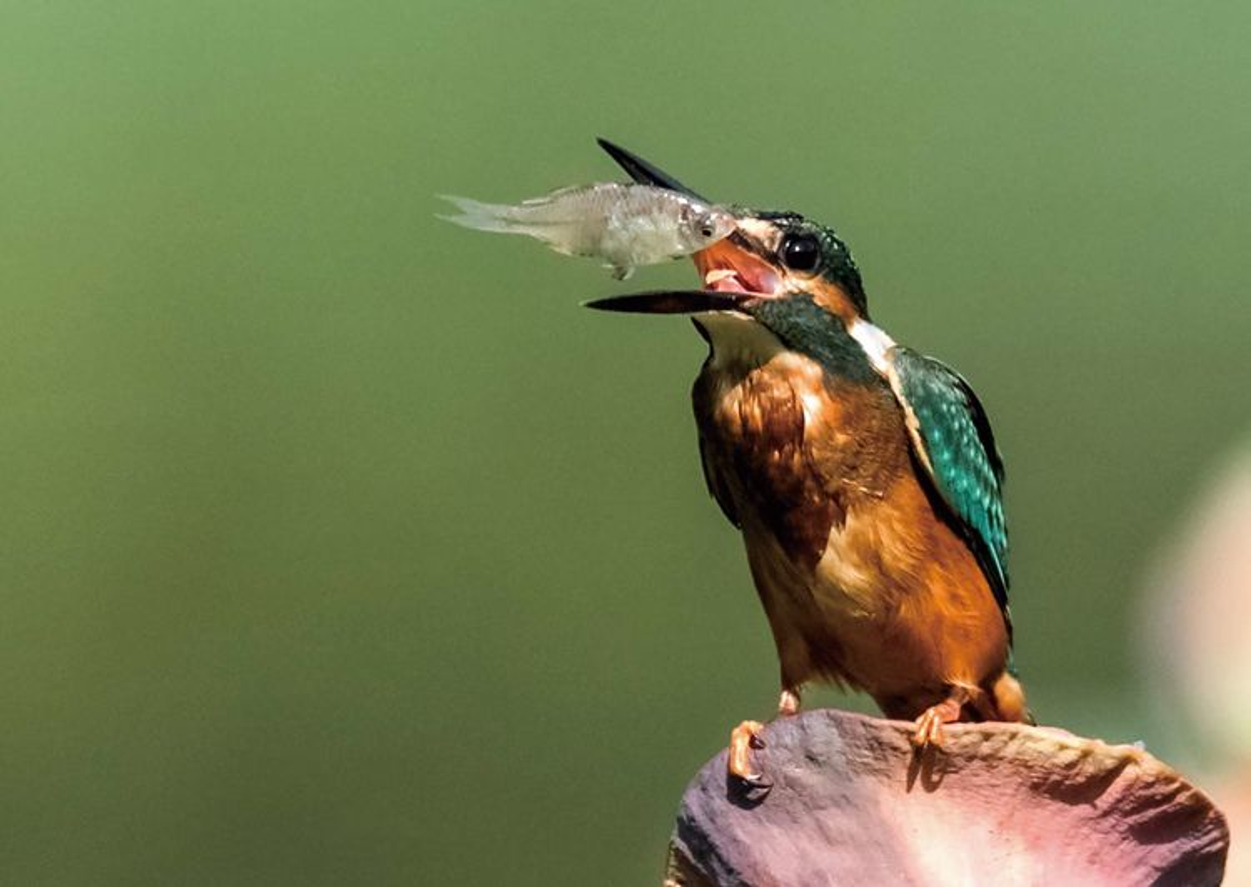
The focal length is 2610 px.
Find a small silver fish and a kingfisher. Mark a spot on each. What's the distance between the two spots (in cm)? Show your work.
Small silver fish: at (606, 222), depth ≈ 47.6 cm
Kingfisher: at (843, 479), depth ≈ 53.1 cm
Gap in the image plane ≈ 6.8 cm
Depth gap = 53.1 - 47.6 = 5.5 cm
Straight-line distance = √(gap in the image plane² + depth gap²) = √(6.8² + 5.5²) = 8.7 cm
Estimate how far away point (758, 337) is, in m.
0.527
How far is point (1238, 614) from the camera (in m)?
0.690
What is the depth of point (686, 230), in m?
0.482
